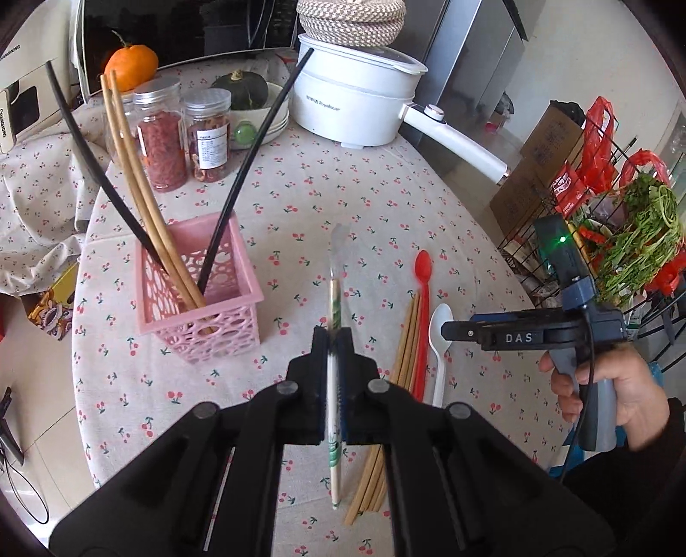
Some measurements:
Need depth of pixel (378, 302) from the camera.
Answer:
27.4 cm.
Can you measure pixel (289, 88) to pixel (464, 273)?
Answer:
30.5 cm.
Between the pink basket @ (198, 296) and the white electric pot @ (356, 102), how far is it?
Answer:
35.5 cm.
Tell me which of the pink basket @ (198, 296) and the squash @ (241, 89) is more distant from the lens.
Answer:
The squash.
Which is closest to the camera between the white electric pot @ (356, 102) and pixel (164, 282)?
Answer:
Pixel (164, 282).
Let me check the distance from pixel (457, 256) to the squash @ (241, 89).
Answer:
39.7 cm.
